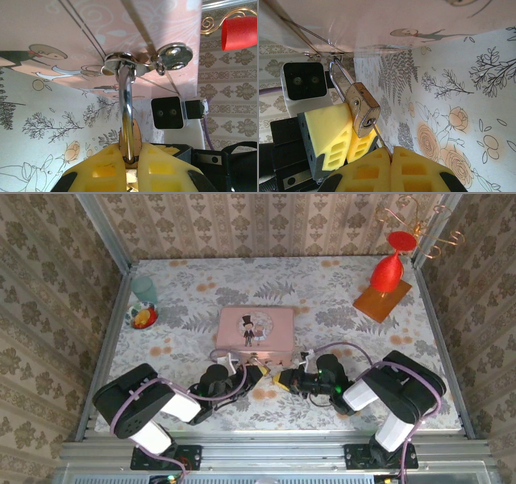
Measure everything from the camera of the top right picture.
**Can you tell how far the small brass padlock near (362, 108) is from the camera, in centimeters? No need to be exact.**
10 centimeters

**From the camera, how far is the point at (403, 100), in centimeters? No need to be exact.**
20 centimeters

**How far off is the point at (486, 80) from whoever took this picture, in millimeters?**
84 millimeters

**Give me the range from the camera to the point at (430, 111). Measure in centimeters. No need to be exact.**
14 centimeters

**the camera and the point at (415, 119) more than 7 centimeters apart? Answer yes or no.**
yes

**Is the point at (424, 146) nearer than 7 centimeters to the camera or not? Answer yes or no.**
no

